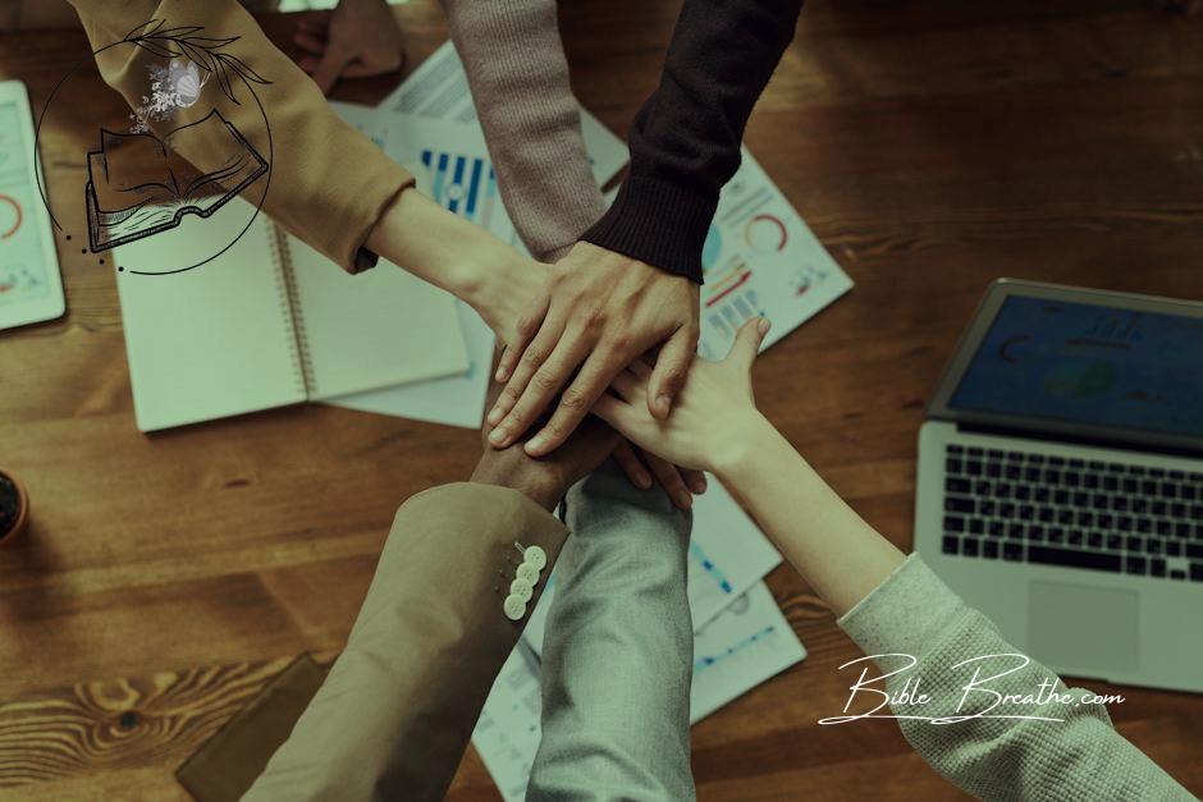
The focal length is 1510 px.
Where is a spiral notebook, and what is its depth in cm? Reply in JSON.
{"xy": [269, 324], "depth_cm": 129.4}
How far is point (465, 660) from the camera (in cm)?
102.6
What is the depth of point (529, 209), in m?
1.250
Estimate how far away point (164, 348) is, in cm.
128.5
